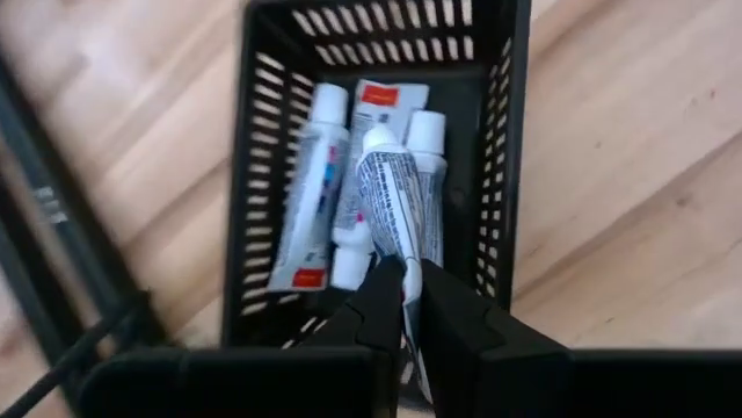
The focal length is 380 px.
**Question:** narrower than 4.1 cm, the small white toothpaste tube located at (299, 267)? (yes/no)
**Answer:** yes

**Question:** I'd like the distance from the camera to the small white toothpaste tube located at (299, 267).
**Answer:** 17.5 cm

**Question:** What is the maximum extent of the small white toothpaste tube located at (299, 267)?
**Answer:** 9.9 cm

